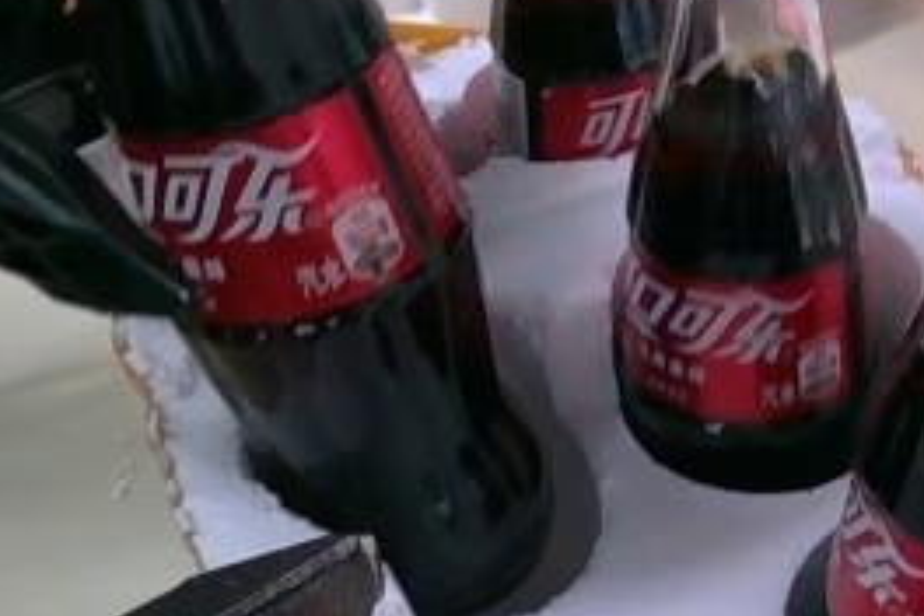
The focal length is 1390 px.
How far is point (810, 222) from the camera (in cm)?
26.5
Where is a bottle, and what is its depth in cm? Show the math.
Pixel: (267, 120)
Endpoints: (131, 187), (406, 74)
Size in pixels = √((406 − 131)² + (187 − 74)²) = 297 px
True size ≈ 4.8 cm
Depth = focal length × true size ÷ size in pixels = 1390 × 4.8 ÷ 297 = 22.5 cm
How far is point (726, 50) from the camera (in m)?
0.248
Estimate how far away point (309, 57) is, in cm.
21.3
